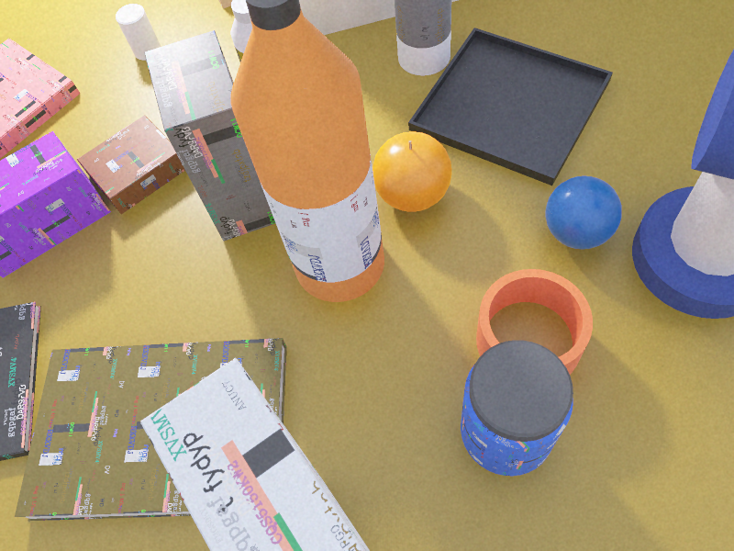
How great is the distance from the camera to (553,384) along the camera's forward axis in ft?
1.50

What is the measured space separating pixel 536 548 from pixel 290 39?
0.41m

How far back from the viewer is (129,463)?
0.55 metres

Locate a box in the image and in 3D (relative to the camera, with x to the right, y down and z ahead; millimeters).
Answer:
[132, 163], at (-244, -116, 696)

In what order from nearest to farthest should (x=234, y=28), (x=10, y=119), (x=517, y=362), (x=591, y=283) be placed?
(x=517, y=362) → (x=591, y=283) → (x=234, y=28) → (x=10, y=119)

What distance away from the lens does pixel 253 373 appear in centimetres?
58.1

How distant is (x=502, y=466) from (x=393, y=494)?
0.09 metres

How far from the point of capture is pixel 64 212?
2.190ft

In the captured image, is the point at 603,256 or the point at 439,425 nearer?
the point at 439,425

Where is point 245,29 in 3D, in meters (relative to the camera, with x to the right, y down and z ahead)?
(-0.125, -0.252, 0.687)

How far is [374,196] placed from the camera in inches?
21.51

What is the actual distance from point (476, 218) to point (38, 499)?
0.46 m

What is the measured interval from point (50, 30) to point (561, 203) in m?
0.68

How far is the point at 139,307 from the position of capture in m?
0.65

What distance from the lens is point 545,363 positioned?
1.529 feet

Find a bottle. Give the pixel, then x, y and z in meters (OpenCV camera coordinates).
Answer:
(310, 150), at (-0.037, -0.082, 0.437)

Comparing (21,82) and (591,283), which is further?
(21,82)

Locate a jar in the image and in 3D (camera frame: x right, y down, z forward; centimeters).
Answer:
(515, 407), at (10.0, 8.9, 45.3)

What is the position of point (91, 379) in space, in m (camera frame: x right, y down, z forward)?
(-0.244, 0.092, 0.592)

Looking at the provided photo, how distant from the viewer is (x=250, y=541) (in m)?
0.27
